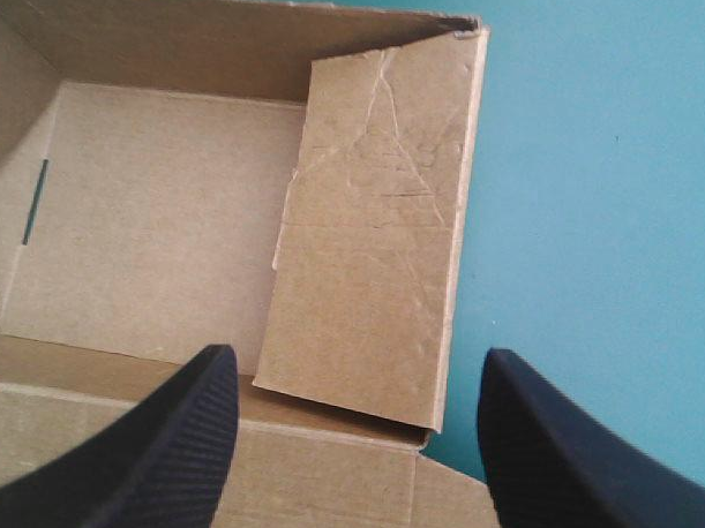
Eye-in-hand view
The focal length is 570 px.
Operator: Compare the depth of the spot at pixel (395, 171) and the spot at pixel (666, 458); which is closer to the camera?
Robot: the spot at pixel (395, 171)
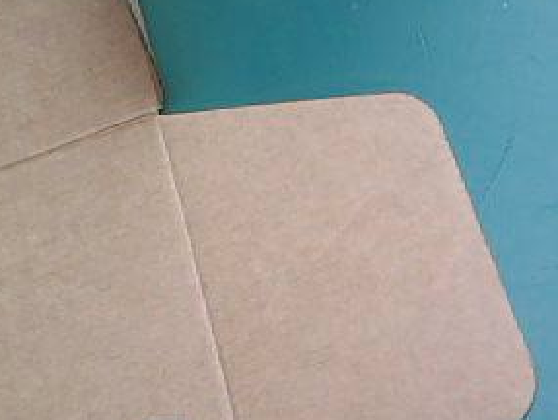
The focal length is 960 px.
Operator: Compare the depth of the spot at pixel (312, 415) and the spot at pixel (47, 172); which is closer to the camera?
Robot: the spot at pixel (312, 415)
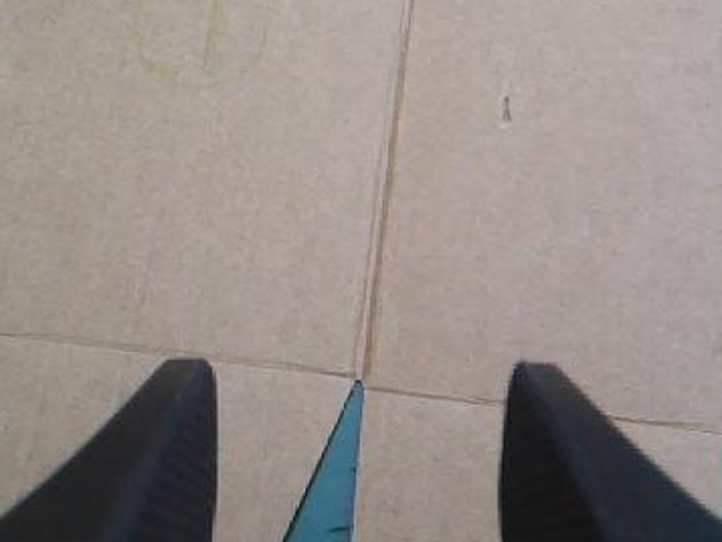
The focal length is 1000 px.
Operator: Compare the depth of the spot at pixel (557, 530) and the spot at pixel (47, 201); which is closer to the camera?
Robot: the spot at pixel (557, 530)
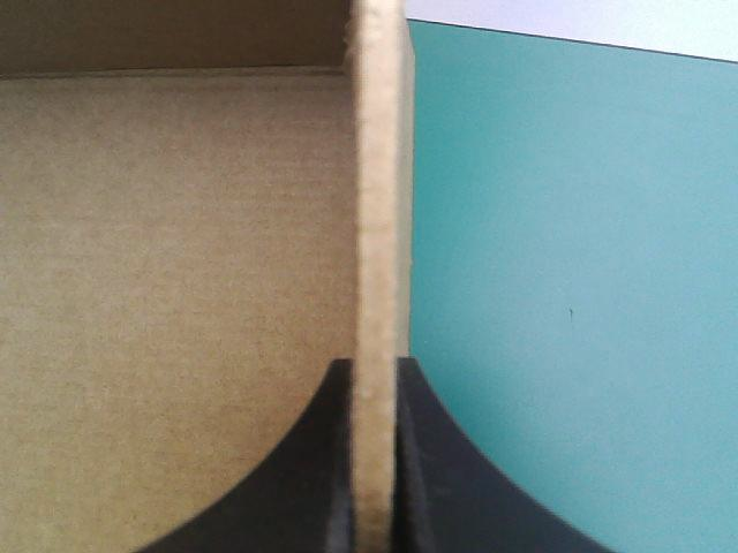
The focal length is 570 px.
Operator: Compare the depth of the spot at pixel (504, 332) and the spot at pixel (111, 440); which is closer to the camera?
Robot: the spot at pixel (111, 440)
